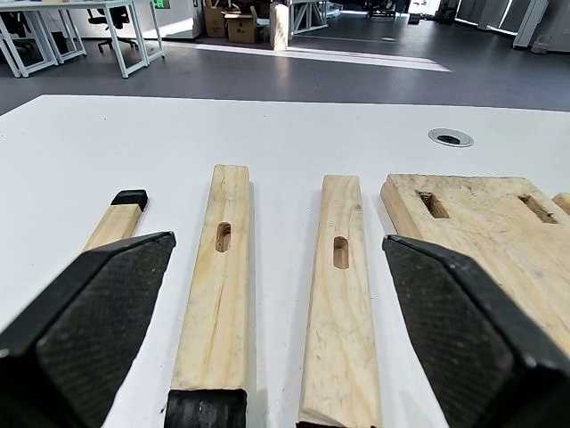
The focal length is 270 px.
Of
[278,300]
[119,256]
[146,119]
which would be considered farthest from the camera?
[146,119]

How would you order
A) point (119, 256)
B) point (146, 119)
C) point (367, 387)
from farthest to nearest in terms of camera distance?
point (146, 119) > point (367, 387) > point (119, 256)

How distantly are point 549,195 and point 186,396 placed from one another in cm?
38.5

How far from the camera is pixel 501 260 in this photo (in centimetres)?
18.2

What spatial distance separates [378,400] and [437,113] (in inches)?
18.73

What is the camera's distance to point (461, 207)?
0.740ft

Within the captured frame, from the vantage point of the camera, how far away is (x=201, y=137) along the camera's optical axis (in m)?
0.367

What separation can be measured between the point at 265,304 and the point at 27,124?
459 mm

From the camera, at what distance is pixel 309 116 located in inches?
16.95

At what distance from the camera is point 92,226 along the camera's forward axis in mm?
232

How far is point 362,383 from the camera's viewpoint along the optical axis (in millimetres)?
126

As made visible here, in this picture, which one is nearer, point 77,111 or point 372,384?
point 372,384

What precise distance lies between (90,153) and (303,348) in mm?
336

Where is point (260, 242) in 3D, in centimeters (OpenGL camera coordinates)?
(-2.1, -1.2, -22.5)

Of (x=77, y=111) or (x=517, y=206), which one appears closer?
(x=517, y=206)

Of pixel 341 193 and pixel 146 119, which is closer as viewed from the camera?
pixel 341 193

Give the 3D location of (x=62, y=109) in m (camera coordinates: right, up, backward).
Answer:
(-0.356, 0.190, -0.429)

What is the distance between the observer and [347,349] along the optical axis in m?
0.137

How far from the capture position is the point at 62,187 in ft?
0.894

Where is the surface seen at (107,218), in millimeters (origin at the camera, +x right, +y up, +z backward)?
(-145, 8, -220)

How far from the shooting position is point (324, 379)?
12.6cm

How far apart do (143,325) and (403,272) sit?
7.8 centimetres

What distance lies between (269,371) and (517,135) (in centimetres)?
48.0
